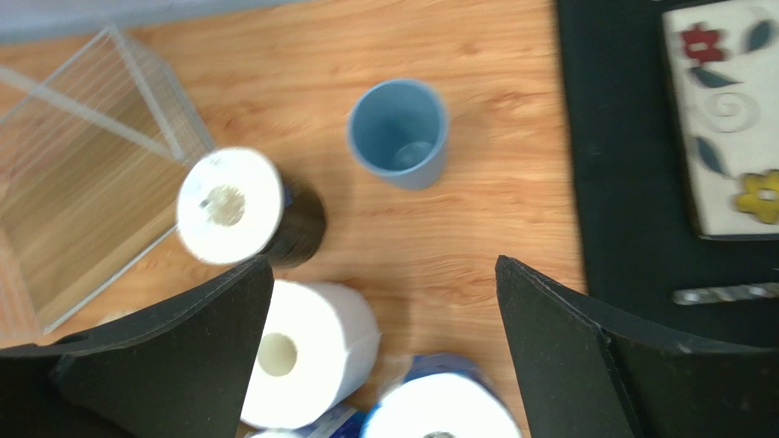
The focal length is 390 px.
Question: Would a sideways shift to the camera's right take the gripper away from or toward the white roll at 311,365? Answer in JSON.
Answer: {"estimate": "away from"}

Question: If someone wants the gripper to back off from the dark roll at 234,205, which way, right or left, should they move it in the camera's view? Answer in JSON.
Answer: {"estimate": "right"}

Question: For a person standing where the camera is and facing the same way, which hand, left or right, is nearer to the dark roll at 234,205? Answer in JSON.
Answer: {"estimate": "left"}

